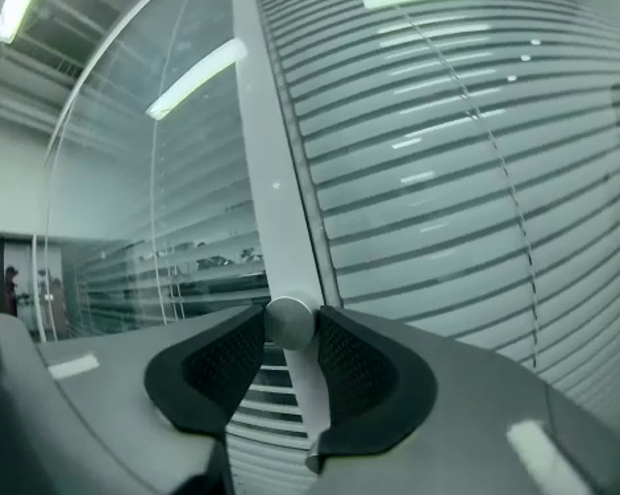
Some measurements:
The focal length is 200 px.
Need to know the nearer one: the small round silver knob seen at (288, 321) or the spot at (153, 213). small round silver knob seen at (288, 321)
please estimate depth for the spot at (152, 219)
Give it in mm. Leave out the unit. 192
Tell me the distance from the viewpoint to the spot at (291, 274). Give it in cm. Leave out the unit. 11.9
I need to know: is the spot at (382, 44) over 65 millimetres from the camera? Yes
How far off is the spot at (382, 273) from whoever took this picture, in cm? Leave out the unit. 12.1
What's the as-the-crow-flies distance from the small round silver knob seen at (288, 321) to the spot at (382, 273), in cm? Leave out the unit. 6.2
